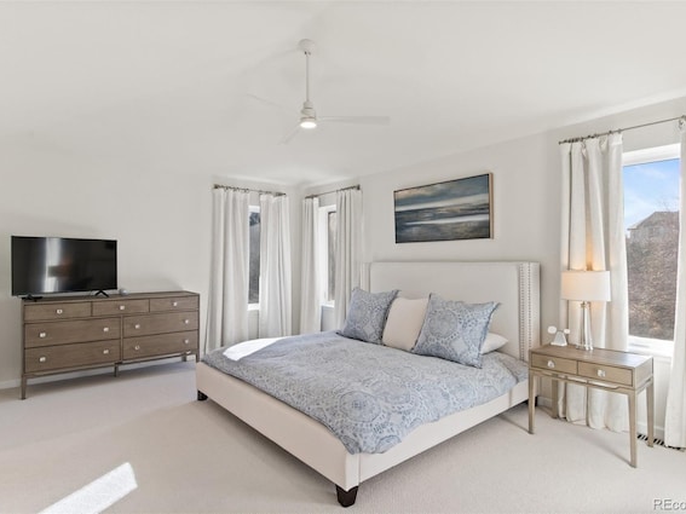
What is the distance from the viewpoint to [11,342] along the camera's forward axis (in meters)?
4.16

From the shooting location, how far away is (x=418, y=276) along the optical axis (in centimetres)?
444

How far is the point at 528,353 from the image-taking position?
341 cm

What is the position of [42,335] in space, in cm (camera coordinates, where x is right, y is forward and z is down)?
(-284, 387, 74)

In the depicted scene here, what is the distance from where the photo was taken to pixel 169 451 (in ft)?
9.15

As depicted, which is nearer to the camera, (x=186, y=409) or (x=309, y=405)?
(x=309, y=405)

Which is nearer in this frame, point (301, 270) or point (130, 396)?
point (130, 396)

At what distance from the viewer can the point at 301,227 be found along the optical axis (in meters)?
6.25

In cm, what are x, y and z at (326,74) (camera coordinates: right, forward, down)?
(-11, 266, -119)

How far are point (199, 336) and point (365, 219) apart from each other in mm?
2516

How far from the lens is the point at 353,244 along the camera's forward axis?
5.38m

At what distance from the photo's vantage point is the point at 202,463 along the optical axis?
263 cm

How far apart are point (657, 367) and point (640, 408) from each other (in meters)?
0.34

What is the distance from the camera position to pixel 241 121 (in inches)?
137

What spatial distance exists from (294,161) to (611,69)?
10.6 ft

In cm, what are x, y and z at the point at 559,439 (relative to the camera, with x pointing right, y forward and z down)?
(158, 297, 133)

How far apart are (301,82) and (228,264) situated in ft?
10.6

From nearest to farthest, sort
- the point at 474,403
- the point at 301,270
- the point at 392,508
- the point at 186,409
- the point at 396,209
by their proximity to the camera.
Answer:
the point at 392,508 < the point at 474,403 < the point at 186,409 < the point at 396,209 < the point at 301,270

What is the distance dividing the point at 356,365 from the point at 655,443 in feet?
7.17

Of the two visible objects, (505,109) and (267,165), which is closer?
(505,109)

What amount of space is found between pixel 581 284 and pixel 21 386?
5.09 m

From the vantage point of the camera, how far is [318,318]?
594 centimetres

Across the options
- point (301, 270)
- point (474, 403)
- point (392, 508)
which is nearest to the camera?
point (392, 508)
